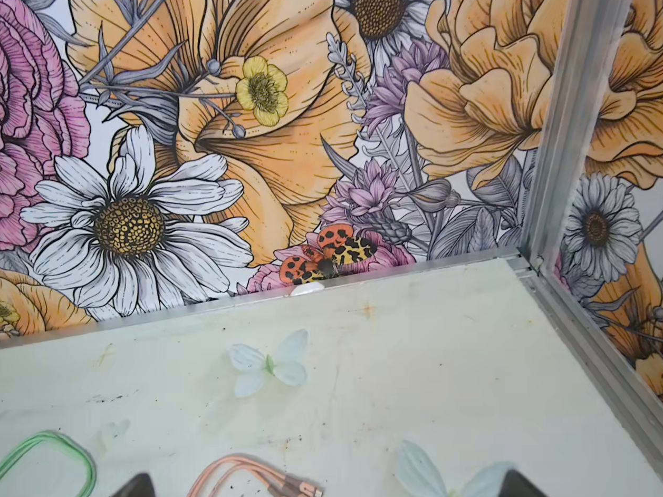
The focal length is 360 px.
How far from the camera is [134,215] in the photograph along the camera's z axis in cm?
48.3

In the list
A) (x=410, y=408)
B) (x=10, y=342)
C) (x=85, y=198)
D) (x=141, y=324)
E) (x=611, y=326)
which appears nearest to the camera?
(x=410, y=408)

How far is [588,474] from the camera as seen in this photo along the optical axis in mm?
278

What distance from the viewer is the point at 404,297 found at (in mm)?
475

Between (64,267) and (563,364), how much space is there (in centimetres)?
66.1

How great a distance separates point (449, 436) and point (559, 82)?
384 millimetres

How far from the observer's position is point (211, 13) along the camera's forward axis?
1.241 ft

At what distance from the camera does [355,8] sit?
38.5cm

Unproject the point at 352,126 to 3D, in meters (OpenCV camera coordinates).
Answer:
(0.025, -0.134, 0.444)

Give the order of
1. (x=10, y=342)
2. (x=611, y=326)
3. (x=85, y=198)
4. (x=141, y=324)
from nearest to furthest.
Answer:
(x=611, y=326) → (x=85, y=198) → (x=141, y=324) → (x=10, y=342)

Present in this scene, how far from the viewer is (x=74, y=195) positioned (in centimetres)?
46.3

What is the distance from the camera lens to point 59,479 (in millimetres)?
347

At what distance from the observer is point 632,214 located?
37.9cm

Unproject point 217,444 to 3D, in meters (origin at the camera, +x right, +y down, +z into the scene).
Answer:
(-0.120, 0.193, 0.351)

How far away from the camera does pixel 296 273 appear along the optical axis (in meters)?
0.56

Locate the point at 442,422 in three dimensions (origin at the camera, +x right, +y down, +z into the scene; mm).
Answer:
(109, 160, 332)

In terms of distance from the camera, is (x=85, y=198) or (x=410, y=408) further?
(x=85, y=198)

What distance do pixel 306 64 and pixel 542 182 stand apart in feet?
1.08

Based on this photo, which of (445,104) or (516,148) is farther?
(516,148)

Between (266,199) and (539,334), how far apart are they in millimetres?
366

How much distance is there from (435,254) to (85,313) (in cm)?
57.2

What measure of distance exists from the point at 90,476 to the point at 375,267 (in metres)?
0.43
